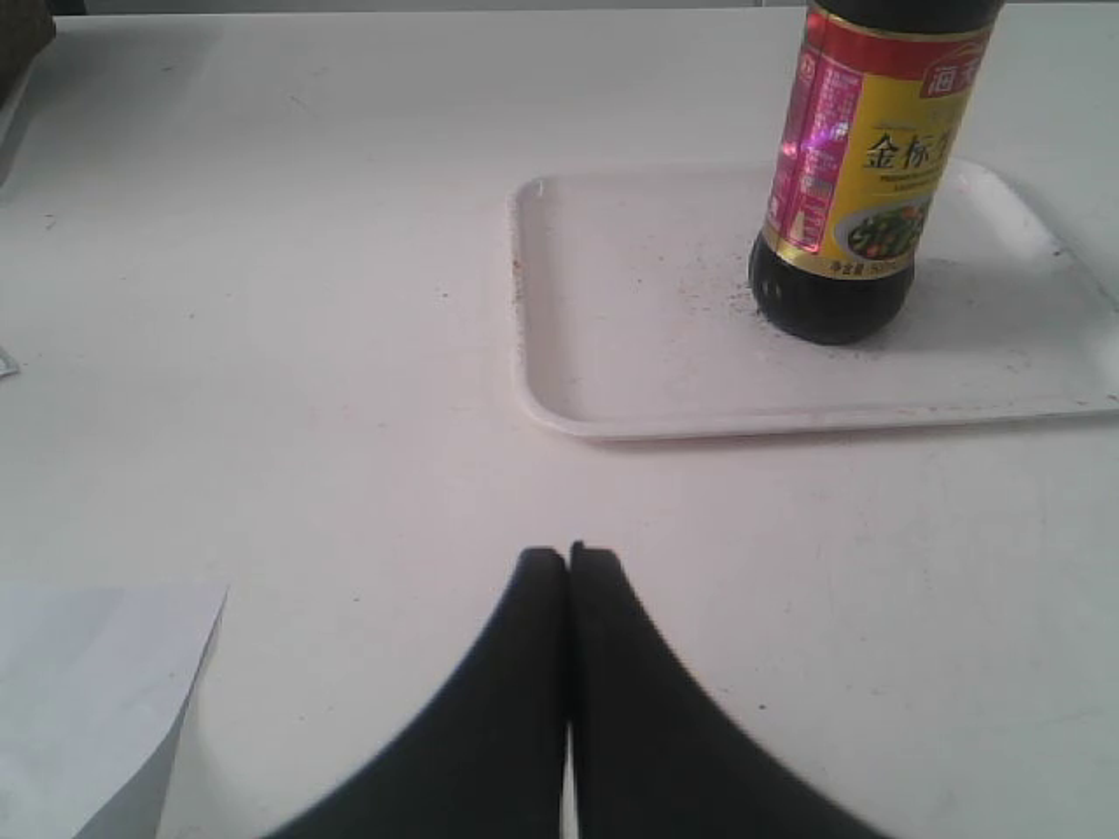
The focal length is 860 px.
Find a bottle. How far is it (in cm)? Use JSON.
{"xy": [866, 166], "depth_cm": 30.7}
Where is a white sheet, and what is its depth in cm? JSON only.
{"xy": [88, 701], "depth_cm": 25.2}
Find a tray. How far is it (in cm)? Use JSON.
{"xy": [595, 334], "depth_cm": 37.3}
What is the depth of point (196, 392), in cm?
34.8
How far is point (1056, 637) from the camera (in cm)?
26.7
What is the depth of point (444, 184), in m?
0.472
